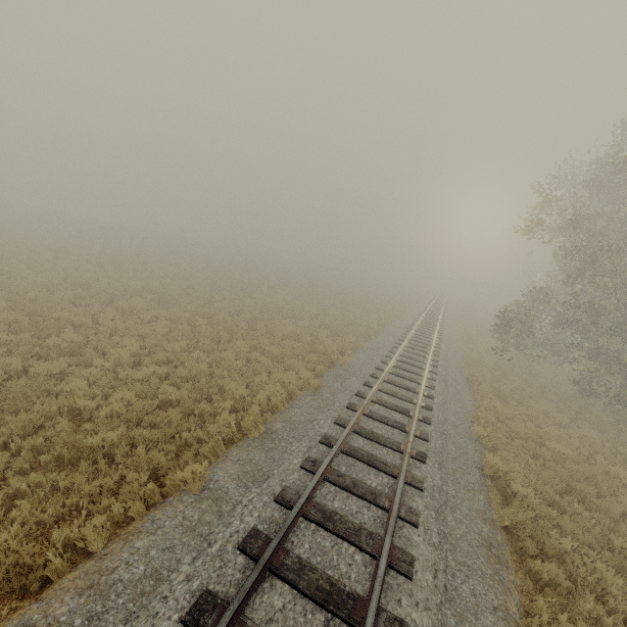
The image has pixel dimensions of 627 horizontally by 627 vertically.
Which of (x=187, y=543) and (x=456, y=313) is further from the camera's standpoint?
(x=456, y=313)

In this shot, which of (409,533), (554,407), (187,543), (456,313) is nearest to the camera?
(187,543)

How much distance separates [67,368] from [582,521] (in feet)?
46.8

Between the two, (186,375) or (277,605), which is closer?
(277,605)

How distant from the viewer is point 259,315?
1905cm

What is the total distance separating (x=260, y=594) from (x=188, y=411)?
5294mm

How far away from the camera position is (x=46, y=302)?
13.5 m

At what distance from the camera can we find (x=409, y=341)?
1947cm

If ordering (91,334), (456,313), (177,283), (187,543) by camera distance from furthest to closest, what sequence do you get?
(456,313), (177,283), (91,334), (187,543)

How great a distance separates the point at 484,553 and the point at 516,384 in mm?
12897

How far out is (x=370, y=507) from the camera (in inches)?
238

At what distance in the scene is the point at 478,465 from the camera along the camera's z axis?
8.62 meters

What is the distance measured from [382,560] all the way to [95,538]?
4352mm

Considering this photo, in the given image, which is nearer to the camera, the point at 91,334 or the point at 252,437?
the point at 252,437

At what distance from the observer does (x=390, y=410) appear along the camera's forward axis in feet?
33.1

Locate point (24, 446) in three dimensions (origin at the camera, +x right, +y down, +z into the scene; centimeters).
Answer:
(-570, 261, 617)

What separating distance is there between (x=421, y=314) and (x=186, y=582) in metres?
30.2

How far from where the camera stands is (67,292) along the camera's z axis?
14.9m

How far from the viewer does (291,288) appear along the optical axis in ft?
98.2

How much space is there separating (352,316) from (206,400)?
16.1 metres

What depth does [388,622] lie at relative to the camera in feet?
13.6

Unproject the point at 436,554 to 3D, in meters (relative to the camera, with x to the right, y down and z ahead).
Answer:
(2.14, 4.18, 5.45)
